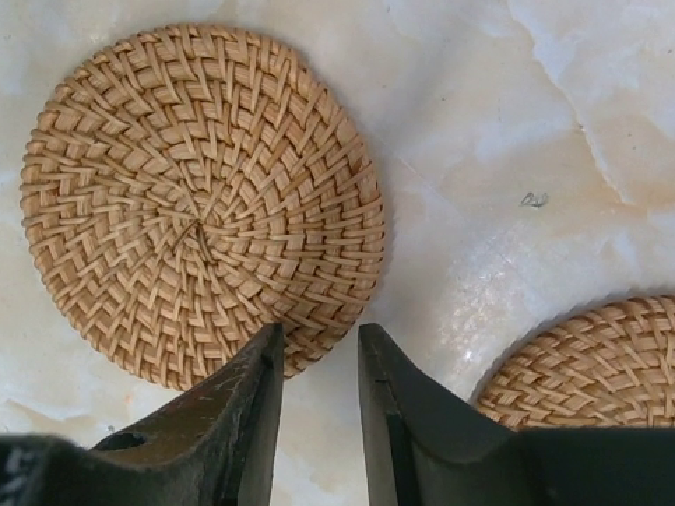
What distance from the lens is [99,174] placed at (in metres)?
0.144

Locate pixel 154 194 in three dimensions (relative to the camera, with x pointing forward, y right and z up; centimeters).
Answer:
(14.4, -4.8, 1.5)

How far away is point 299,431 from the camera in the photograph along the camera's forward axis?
0.539 ft

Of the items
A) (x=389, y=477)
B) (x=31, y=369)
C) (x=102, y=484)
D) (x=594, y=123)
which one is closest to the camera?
(x=102, y=484)

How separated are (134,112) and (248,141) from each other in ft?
0.099

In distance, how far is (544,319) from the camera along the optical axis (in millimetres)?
150

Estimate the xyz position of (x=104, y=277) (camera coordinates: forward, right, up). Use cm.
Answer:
(15.0, -6.4, -0.7)

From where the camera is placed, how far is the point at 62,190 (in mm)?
145

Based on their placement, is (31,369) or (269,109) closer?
(269,109)

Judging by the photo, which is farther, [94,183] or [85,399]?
[85,399]

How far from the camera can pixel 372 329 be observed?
0.132 m

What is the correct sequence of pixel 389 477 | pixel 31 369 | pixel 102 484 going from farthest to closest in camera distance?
pixel 31 369 > pixel 389 477 > pixel 102 484

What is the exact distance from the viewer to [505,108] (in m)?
0.136

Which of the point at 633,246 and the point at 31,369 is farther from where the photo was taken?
the point at 31,369

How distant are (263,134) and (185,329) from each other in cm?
5.8

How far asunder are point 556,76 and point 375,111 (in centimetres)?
4.5

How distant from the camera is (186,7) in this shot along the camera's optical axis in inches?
5.31

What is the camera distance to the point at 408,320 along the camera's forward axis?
0.500ft

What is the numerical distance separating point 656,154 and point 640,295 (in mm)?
37

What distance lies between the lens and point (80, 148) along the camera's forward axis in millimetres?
142

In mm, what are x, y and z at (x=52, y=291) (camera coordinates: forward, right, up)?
(151, -80, -11)

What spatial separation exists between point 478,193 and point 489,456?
0.108 meters

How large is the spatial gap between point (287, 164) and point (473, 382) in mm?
80
